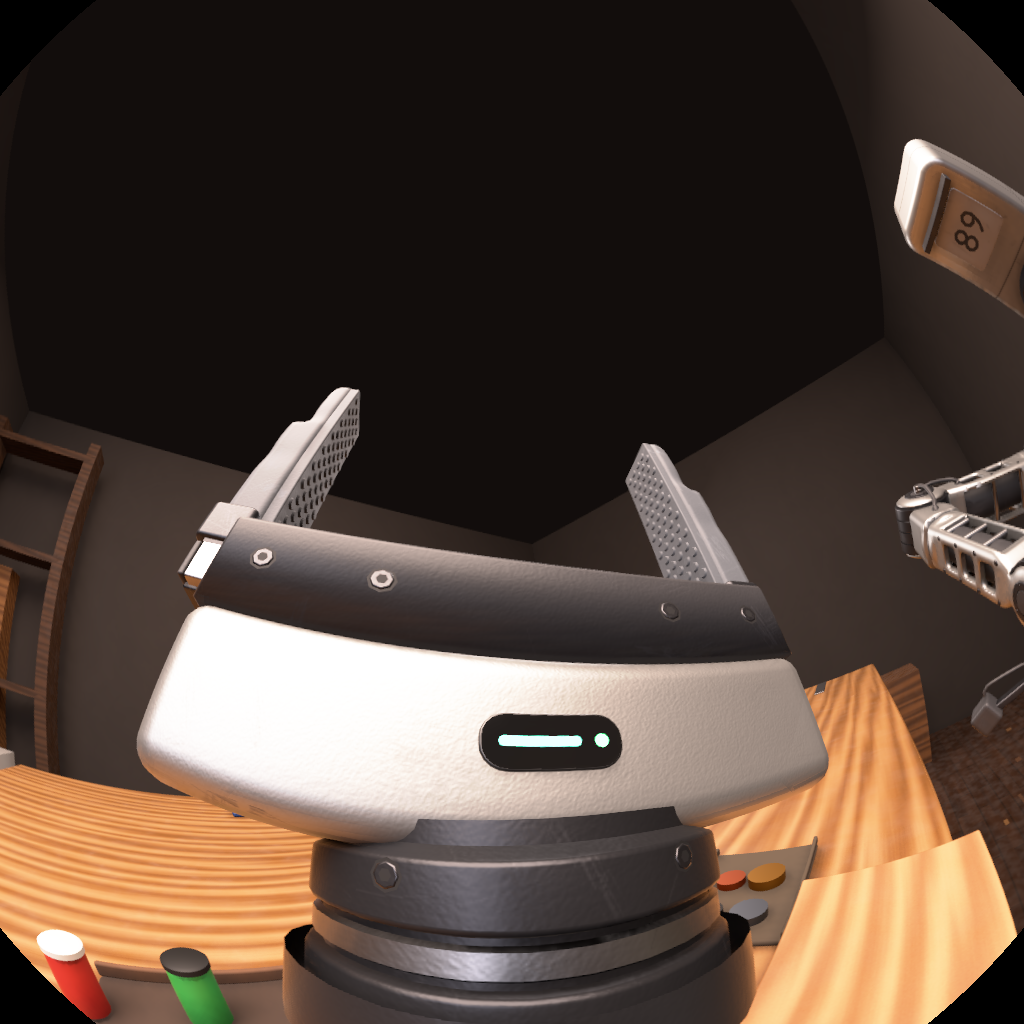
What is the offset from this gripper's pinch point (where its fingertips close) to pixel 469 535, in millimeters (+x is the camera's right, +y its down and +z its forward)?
(-377, 240, 3392)

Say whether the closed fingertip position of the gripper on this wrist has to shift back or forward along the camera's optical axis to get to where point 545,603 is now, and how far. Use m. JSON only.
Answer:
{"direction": "back", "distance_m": 0.087}

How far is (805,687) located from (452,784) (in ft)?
9.610

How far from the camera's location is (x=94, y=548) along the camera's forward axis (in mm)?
1346

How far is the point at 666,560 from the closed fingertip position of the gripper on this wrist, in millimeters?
76

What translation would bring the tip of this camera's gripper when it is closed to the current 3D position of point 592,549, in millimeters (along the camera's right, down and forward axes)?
(730, 368, 3380)

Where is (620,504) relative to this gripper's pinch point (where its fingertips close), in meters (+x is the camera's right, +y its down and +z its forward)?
(0.958, -0.037, 3.261)

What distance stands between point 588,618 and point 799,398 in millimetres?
3243

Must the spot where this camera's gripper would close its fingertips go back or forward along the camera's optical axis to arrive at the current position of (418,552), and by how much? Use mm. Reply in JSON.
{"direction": "back", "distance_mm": 85}

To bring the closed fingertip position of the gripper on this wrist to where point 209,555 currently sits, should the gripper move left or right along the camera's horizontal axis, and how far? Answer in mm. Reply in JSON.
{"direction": "left", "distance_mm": 57}

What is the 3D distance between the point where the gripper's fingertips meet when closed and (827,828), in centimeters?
57.1

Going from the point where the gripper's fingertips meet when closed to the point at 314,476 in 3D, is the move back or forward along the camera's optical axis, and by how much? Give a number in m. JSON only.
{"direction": "back", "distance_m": 0.048}

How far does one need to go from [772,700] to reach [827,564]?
2.851 m

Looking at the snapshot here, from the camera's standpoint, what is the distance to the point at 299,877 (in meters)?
0.354

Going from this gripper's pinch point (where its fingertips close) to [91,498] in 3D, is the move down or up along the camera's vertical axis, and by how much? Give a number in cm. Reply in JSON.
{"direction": "up", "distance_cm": 4.5}

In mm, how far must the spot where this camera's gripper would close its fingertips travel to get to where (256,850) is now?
830

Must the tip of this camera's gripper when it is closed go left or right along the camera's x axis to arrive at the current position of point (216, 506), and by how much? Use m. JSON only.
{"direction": "left", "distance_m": 0.062}

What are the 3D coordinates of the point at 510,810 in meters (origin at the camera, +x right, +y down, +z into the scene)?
(0.000, 0.034, 0.037)

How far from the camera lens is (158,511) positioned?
1.737 m

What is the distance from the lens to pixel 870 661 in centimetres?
164.5
